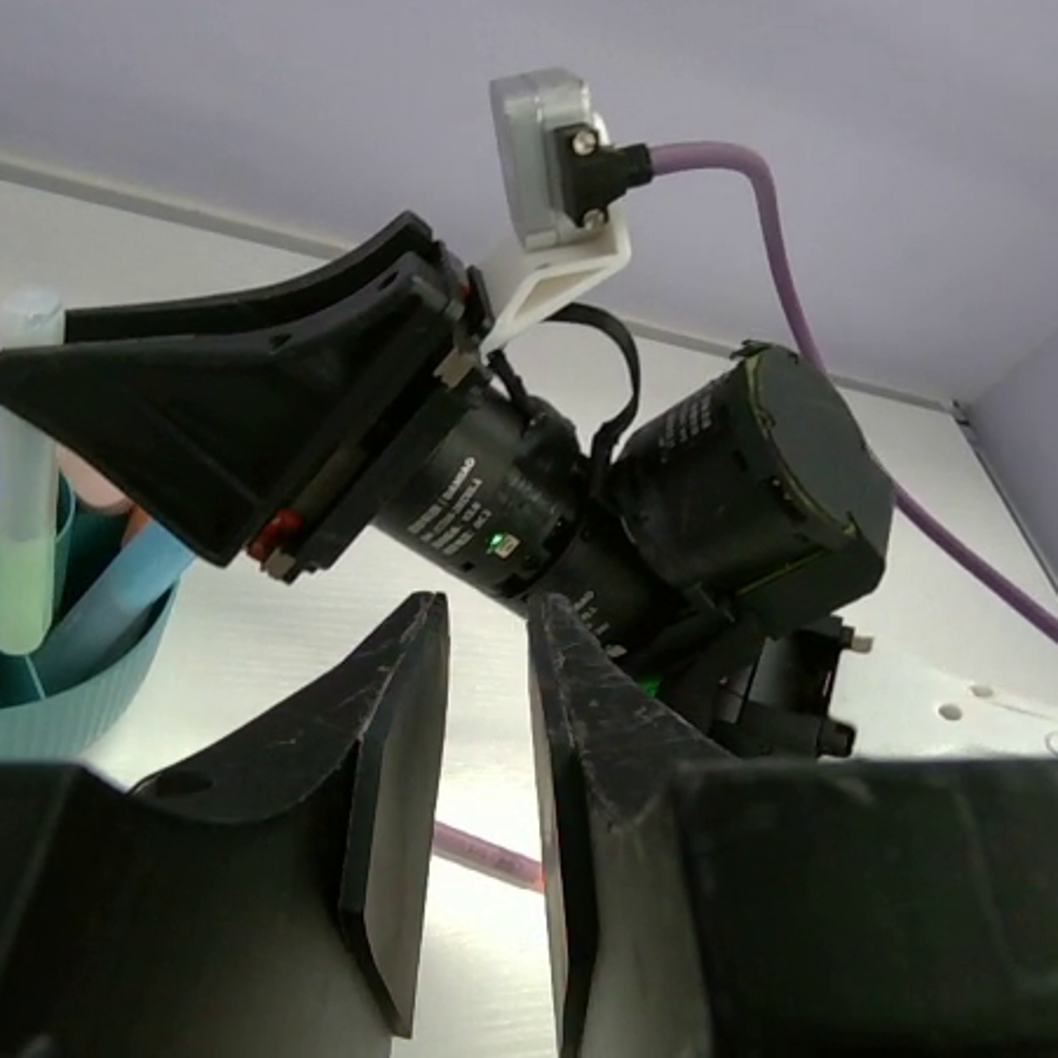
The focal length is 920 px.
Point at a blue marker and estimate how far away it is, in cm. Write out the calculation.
Location: (95, 634)
Edge pixels: (87, 594), (135, 635)
Span in the image = √((135 − 87)² + (635 − 594)²) = 63 px
True span ≈ 2.4 cm
Depth = focal length × true span ÷ span in the image = 920 × 2.4 ÷ 63 = 35.0 cm
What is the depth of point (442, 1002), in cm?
40.3
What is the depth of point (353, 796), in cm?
7.4
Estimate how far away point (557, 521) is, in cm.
27.5
